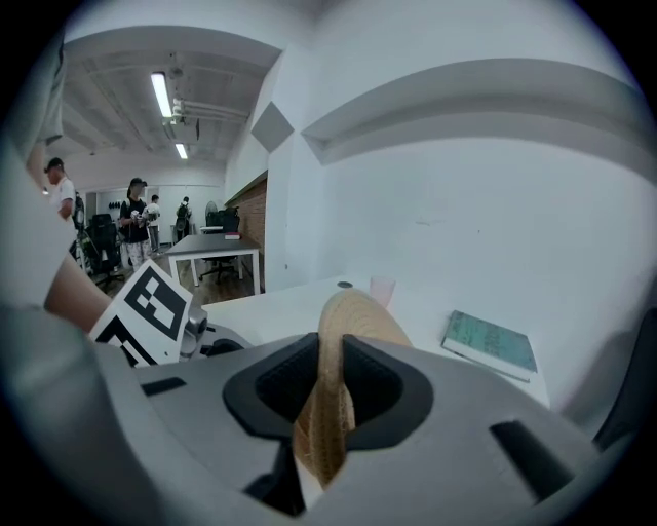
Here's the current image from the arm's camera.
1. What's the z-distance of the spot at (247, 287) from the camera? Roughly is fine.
205 cm
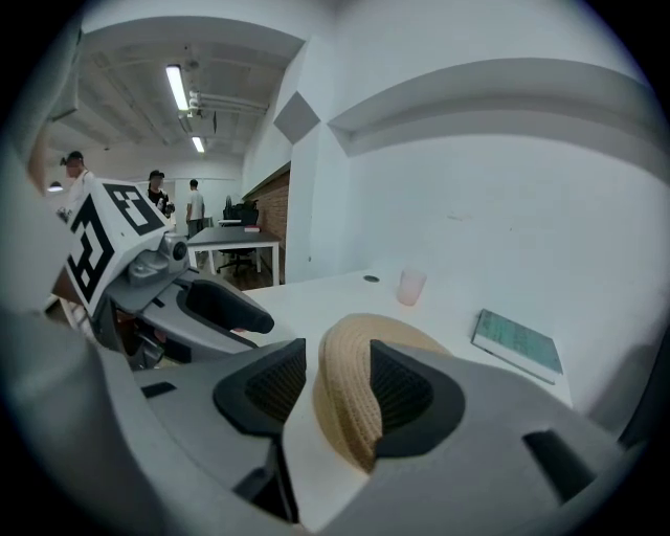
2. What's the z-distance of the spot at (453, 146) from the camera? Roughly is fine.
37 cm
